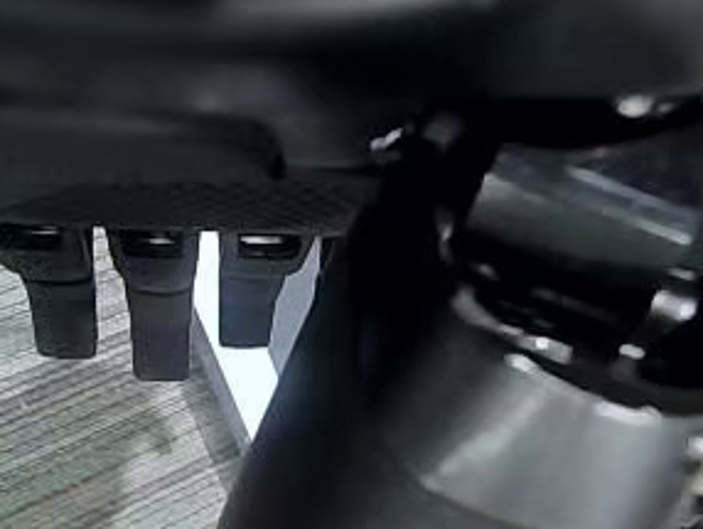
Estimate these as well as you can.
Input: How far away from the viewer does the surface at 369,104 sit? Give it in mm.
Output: 59 mm
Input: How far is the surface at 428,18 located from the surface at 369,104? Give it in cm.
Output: 0.9 cm
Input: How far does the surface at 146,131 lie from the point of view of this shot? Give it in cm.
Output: 6.1 cm
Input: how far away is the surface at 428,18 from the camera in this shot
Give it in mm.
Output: 53 mm
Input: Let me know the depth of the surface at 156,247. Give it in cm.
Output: 13.8 cm
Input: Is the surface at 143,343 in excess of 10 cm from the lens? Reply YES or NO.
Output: YES
